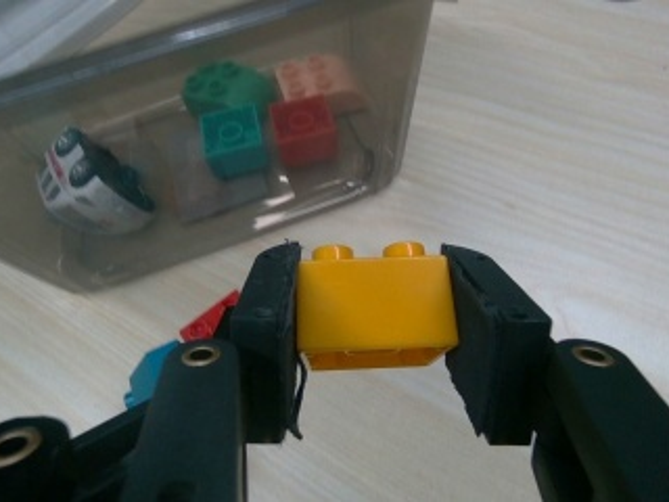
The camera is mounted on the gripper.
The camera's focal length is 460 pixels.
**Give me the depth of the green brick at (222, 88).**
~14.6 cm

**At what distance from the camera does the pink brick at (325, 80) appear?**
~16.1 cm

**Work out how far the teal brick at (233, 143) is from the camera's viewpoint.**
~17.2 cm

